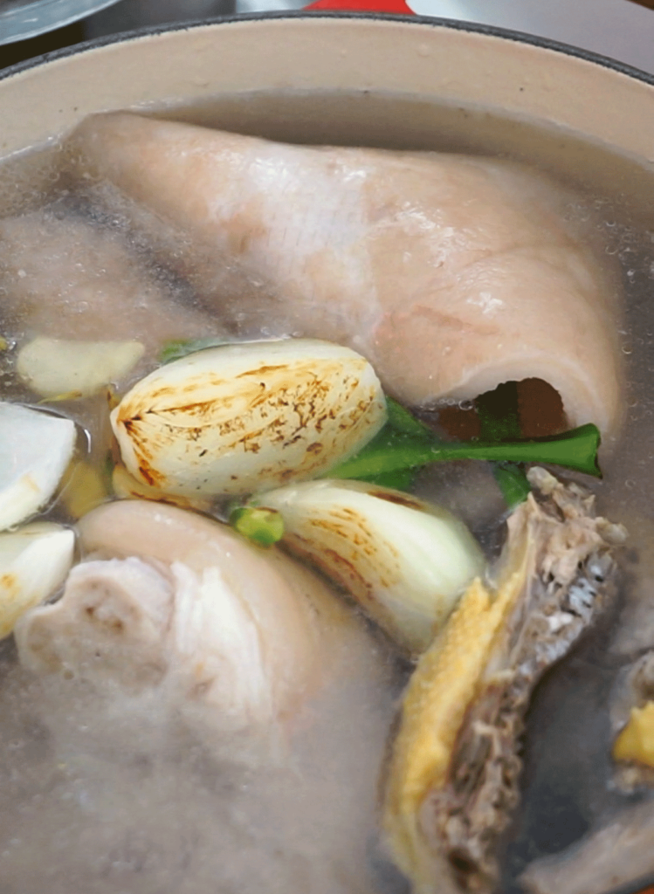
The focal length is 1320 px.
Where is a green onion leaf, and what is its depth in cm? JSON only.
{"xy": [436, 450], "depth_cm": 35.9}
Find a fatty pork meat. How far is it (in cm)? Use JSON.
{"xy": [382, 257], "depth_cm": 38.0}
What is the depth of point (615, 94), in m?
0.402
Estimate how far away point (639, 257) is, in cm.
39.9
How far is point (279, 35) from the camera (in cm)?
42.3
